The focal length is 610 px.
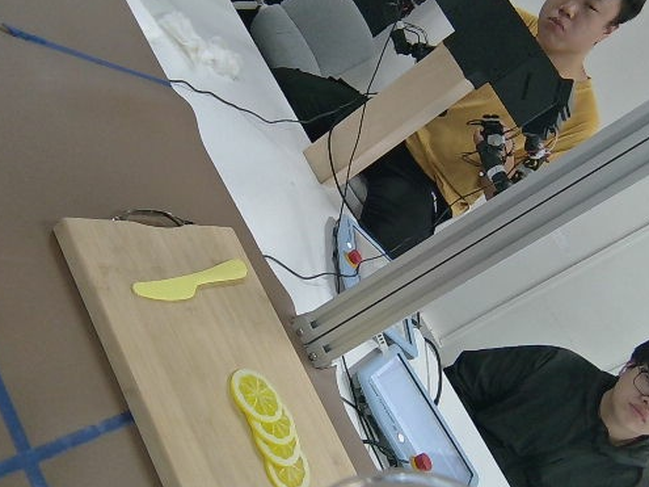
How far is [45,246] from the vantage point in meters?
0.495

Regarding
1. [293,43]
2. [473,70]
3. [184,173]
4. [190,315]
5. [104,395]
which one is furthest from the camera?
[293,43]

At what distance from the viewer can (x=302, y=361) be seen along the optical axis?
69.2cm

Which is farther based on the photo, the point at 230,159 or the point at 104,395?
the point at 230,159

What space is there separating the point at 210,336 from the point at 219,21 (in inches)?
42.64

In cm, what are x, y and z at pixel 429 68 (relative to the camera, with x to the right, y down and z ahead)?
(22.4, -37.3, 129.7)

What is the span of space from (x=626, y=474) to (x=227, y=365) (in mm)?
1283

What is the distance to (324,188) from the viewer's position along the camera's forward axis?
4.616 feet

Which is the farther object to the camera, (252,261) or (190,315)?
(252,261)

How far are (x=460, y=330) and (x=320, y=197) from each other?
145.5cm

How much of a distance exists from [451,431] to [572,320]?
4.555ft

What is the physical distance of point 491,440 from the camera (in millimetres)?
1562

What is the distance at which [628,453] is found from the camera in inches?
56.37

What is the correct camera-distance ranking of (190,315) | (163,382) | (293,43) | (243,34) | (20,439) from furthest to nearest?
1. (293,43)
2. (243,34)
3. (190,315)
4. (163,382)
5. (20,439)

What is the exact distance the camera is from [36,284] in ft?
1.529

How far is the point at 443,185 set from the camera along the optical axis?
5.567 ft

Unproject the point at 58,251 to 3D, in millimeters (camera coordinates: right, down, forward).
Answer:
(-218, 7, 503)

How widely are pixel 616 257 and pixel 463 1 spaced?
147.5 cm

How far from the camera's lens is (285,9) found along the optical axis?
256.2 centimetres

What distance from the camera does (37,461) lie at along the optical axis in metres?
0.389

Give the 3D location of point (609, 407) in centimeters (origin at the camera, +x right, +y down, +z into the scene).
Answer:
(69.0, 39.8, 144.5)

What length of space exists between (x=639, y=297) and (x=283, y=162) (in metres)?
1.686

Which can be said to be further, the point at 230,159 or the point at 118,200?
the point at 230,159
